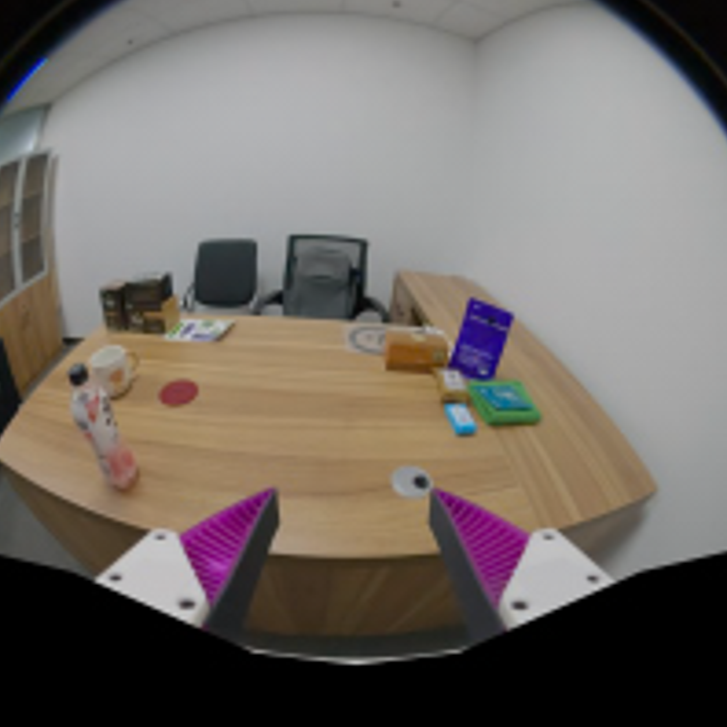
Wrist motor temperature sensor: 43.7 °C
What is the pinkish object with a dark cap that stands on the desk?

It is a bottle.

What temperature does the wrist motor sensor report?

43.7 °C

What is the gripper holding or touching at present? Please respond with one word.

Nothing

The curved wooden table at 295,413 or the brown box at 413,346, which one's closer?

The curved wooden table.

I want to know how far the spot at 394,295 is from the camera. Use cm.

173.3 centimetres.

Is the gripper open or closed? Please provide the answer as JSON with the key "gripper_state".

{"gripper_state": "open"}

